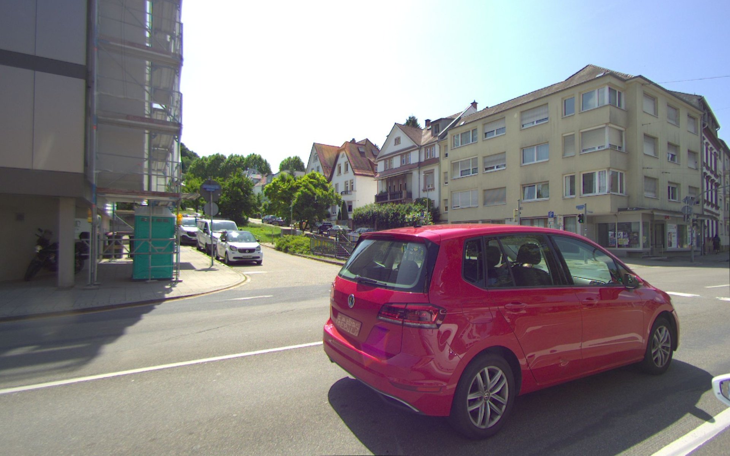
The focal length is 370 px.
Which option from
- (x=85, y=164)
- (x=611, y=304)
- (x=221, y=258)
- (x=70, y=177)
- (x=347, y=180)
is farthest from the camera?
(x=347, y=180)

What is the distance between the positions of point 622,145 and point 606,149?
2577mm

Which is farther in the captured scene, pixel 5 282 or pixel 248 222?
pixel 248 222

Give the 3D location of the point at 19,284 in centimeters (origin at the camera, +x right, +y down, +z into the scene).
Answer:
(-916, 136, 983)

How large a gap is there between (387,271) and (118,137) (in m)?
11.5

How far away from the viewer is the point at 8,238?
11.1m

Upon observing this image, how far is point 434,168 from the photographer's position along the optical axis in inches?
1717

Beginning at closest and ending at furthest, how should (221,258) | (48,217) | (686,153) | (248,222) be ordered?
(48,217) < (221,258) < (686,153) < (248,222)

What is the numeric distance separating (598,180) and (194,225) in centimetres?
2886

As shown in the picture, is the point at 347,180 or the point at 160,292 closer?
the point at 160,292

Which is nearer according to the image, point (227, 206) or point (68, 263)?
point (68, 263)

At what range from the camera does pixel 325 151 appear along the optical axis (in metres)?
71.2

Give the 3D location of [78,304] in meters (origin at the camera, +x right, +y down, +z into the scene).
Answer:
(-5.82, 1.42, 7.54)

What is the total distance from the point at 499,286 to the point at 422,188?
43081 mm

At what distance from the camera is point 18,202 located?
11360mm

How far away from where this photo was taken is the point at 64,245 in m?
10.2

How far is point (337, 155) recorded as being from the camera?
208 ft

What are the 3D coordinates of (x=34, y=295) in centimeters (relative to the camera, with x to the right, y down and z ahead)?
(-762, 142, 855)

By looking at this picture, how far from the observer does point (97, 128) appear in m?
10.7

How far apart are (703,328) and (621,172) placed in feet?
83.1

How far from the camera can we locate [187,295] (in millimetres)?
8970

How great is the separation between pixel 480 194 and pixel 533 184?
525cm

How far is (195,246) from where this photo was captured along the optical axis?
2431 centimetres
